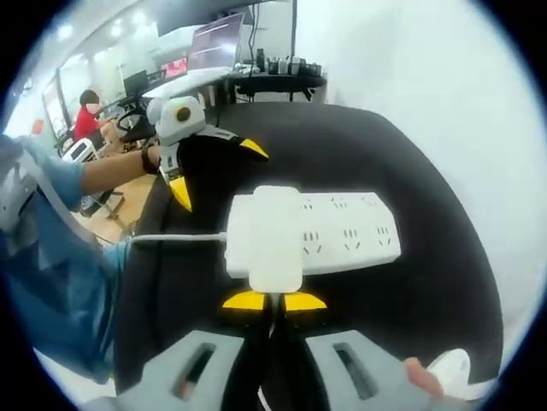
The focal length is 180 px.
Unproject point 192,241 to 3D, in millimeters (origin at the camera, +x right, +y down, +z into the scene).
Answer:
(-105, 44, 209)

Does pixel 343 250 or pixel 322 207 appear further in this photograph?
pixel 322 207

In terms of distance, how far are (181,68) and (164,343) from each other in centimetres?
250.7

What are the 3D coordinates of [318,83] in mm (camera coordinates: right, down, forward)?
(309, -892, 1061)

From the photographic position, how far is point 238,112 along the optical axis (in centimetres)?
48.7

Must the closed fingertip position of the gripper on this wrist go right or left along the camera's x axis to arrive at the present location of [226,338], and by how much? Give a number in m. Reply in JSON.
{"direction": "left", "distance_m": 0.030}

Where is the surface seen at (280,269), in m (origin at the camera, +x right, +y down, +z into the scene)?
(0.003, 0.035, 0.098)

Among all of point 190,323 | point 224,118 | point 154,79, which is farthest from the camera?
point 154,79

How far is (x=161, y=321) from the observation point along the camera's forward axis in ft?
0.460

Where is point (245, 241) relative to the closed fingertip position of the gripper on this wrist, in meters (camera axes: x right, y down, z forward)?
(-0.041, -0.020, 0.051)

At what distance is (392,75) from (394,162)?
42.8cm

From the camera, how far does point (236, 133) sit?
1.285 feet

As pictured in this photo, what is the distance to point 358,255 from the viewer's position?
174mm

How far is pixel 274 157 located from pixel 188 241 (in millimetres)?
210

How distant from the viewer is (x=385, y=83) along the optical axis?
49.1 cm

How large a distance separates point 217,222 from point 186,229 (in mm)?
44

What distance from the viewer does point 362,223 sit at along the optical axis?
0.191 m

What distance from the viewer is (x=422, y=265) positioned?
0.184 metres

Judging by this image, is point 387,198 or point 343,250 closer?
point 343,250

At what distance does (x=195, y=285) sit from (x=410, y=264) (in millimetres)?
275

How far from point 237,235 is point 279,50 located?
8.501 ft

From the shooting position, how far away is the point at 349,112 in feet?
1.754

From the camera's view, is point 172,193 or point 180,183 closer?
point 180,183

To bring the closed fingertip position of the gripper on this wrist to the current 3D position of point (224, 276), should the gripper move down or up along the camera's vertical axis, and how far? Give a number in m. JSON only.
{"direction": "down", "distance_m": 0.021}

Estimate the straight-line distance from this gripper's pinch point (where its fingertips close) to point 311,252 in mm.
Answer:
54

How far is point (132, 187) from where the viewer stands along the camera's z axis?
137.3 cm

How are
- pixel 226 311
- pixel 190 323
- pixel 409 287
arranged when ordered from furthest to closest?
pixel 409 287
pixel 190 323
pixel 226 311
